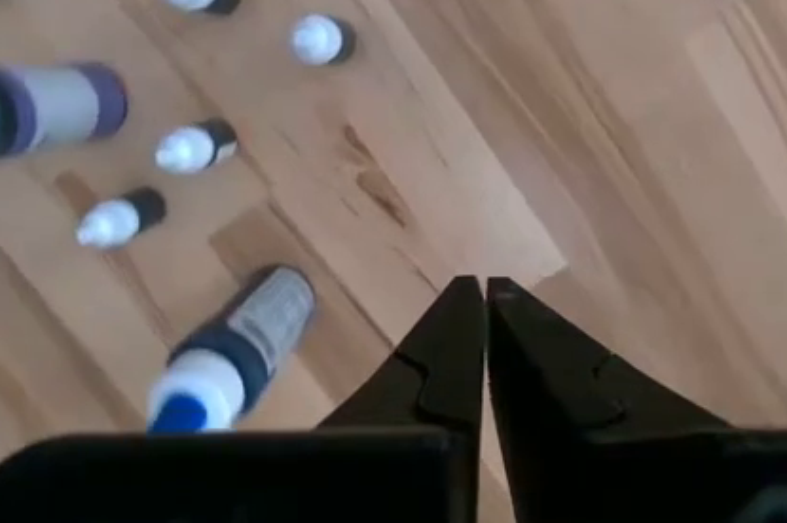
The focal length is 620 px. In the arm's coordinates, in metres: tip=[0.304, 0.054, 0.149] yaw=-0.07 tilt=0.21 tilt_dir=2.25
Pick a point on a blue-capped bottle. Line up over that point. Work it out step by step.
Blue-capped bottle: at (232, 349)
Where the gripper would land: (507, 161)
Offset right in the picture: about -0.092 m
Offset up in the picture: about -0.058 m
Picture right, in the arm's axes = (cos(yaw), sin(yaw)) = (cos(-0.07), sin(-0.07)) = (0.998, -0.070)
Picture up, in the arm's axes = (-sin(yaw), cos(yaw)) = (0.070, 0.998)
Move = offset right * picture right + offset up * picture up = -0.092 * (0.998, -0.070) + (-0.058) * (0.070, 0.998) = (-0.096, -0.051) m
New position = tip + move = (0.304, 0.054) + (-0.096, -0.051) = (0.208, 0.003) m
Distance to move = sqrt((-0.096)^2 + (-0.051)^2) = 0.109 m
Already lined up (within 0.02 m)? 0.109 >= 0.02, so no
